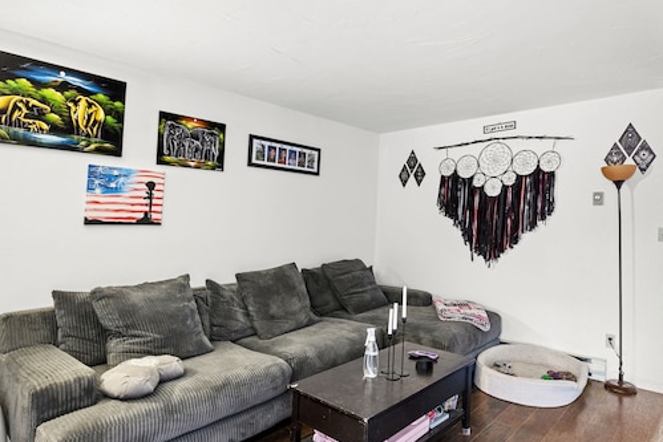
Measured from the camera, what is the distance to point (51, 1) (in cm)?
221

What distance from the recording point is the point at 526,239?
372 centimetres

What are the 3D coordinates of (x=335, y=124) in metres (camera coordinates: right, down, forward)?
(0.05, -1.01, 4.43)

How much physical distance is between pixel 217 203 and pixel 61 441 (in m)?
2.10

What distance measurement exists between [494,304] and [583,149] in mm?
1608

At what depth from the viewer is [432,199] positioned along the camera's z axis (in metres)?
4.45

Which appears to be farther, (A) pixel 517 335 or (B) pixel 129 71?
(A) pixel 517 335

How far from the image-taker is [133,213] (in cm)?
303

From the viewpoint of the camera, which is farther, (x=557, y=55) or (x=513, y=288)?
(x=513, y=288)

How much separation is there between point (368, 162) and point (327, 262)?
129 cm

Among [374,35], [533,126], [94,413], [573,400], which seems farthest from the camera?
[533,126]

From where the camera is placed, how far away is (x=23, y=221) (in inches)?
102

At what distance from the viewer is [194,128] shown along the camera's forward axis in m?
3.34

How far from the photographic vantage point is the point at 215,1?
6.96ft

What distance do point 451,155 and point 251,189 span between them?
208 centimetres

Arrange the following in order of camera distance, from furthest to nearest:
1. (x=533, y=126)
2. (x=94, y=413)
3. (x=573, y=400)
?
(x=533, y=126) → (x=573, y=400) → (x=94, y=413)

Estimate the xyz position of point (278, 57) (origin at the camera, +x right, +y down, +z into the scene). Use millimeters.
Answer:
(-335, -1050, 2781)

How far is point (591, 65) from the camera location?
8.73 feet

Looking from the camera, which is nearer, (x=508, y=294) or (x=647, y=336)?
(x=647, y=336)

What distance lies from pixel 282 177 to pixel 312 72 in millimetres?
1185

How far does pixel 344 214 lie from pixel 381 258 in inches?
29.6

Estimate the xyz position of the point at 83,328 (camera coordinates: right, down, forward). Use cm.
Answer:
(-141, 62, 245)

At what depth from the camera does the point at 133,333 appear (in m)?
2.42
